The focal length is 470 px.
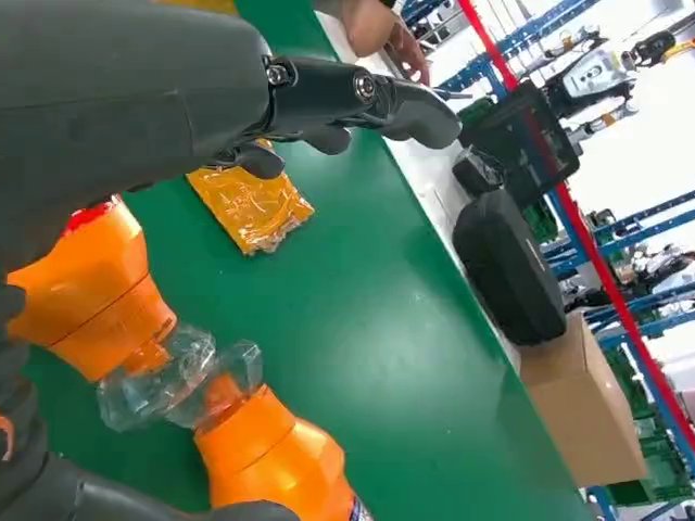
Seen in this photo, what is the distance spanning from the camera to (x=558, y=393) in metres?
0.754

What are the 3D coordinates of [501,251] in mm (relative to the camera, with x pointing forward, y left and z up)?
(787, -260, 15)

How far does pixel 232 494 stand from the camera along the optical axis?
0.228 meters

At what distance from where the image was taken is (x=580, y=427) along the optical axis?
0.755 m

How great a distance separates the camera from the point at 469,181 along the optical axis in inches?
42.13

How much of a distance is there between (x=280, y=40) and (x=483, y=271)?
1.599ft

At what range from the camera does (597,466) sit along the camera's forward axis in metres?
0.763

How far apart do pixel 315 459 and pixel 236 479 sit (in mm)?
42

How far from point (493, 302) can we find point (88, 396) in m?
0.700

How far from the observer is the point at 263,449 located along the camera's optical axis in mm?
235

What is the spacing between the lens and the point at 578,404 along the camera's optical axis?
2.452ft

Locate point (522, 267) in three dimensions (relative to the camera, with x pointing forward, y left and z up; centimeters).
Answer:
(78.7, -29.8, -1.2)

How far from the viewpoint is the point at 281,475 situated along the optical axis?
23.2cm

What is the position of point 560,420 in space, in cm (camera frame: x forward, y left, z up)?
(76.5, -35.5, -26.7)

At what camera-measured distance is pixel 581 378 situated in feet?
2.410
